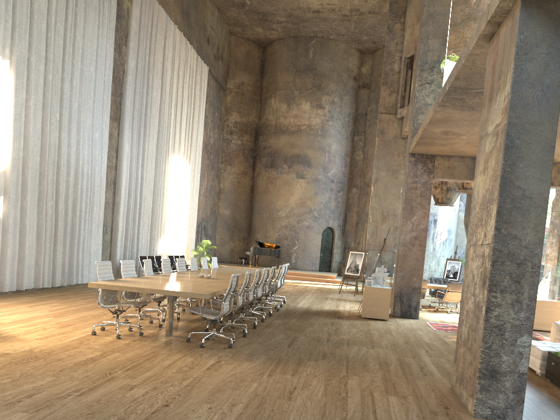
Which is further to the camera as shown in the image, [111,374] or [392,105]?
[392,105]

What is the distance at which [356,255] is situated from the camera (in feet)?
59.0

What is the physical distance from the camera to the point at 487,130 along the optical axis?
5.66 metres

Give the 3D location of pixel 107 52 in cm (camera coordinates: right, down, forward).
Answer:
(-443, -400, 1453)

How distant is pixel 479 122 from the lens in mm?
9410

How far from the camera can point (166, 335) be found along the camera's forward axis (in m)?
7.62

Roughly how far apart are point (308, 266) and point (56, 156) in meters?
15.9

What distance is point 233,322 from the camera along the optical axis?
9451 mm

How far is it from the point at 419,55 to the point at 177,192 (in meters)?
10.7

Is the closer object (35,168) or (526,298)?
(526,298)

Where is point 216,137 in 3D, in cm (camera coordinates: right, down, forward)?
(-301, -340, 2620)

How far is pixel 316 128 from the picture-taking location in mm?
26690

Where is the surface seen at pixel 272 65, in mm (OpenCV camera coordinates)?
(-363, -7091, 27876)

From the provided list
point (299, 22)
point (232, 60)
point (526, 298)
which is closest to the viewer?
point (526, 298)

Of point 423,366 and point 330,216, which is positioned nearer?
point 423,366

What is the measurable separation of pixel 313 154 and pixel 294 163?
3.23 feet

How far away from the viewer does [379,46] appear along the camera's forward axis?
27.4 metres

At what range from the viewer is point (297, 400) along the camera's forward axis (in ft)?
16.0

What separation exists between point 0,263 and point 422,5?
1093cm

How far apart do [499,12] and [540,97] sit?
1.02m

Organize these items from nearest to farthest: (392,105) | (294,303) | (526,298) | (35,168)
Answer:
(526,298)
(35,168)
(294,303)
(392,105)

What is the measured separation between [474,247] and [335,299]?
10.6 metres

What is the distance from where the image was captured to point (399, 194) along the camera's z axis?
19443 millimetres
